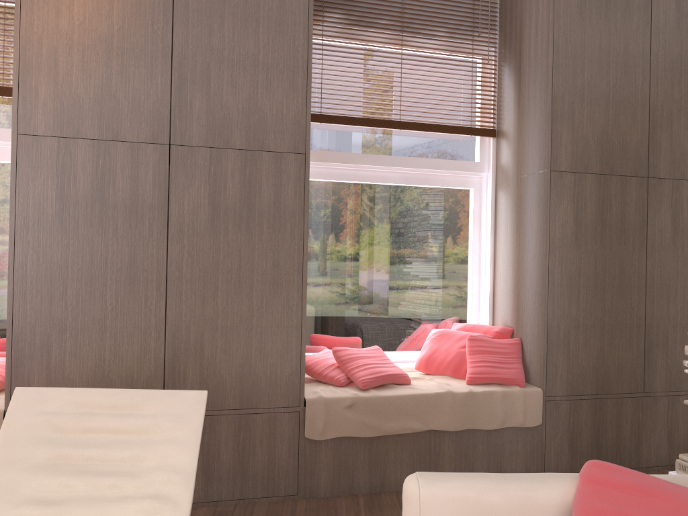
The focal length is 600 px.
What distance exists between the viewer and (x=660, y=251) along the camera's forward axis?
3.67 m

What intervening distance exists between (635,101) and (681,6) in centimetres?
70

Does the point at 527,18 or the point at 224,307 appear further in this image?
the point at 527,18

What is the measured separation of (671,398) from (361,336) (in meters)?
1.96

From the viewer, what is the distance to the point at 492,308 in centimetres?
405

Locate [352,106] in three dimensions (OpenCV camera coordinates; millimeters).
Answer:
(54, -980, 3856)

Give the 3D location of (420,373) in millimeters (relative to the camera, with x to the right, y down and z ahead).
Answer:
(483, 734, 3772)

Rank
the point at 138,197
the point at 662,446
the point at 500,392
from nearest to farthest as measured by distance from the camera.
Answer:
the point at 138,197
the point at 500,392
the point at 662,446

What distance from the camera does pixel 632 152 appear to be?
362cm

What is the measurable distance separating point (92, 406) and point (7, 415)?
0.28 m

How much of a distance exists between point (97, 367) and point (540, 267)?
97.3 inches

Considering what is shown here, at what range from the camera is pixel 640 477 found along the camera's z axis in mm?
1288

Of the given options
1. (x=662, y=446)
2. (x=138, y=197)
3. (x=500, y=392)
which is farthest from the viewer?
(x=662, y=446)

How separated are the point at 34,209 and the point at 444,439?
94.8 inches

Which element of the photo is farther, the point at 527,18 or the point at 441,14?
the point at 441,14

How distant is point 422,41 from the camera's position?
396 centimetres

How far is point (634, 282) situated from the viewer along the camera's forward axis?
362 cm

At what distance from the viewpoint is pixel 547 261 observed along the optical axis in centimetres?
347

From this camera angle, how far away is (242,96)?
3.02 metres

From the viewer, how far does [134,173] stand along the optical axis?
9.49ft

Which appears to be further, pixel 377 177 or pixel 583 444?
pixel 377 177

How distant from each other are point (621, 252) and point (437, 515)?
2.77 m

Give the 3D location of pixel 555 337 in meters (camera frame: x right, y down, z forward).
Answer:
(1.24, 0.47, 3.49)
